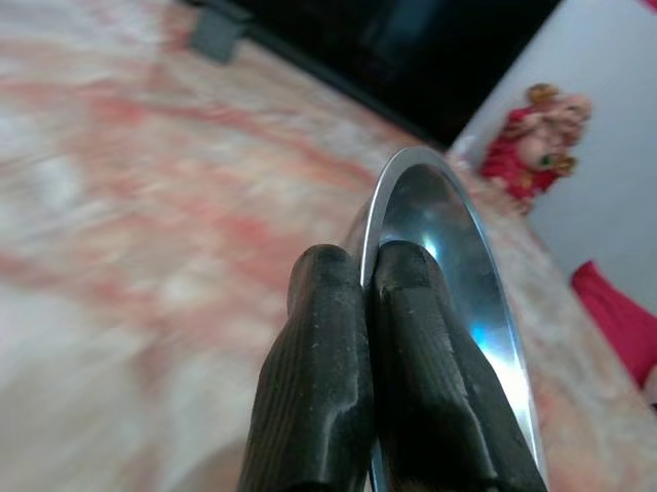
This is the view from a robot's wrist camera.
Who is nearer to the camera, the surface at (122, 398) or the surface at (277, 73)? the surface at (122, 398)
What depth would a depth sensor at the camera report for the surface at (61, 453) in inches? 6.5 in
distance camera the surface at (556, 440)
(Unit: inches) 13.6 in
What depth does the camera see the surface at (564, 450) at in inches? 13.4 in
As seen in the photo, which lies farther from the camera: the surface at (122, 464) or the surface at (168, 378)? the surface at (168, 378)
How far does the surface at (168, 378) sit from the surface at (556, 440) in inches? 12.4 in
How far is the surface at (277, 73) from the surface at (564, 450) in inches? 27.6 in
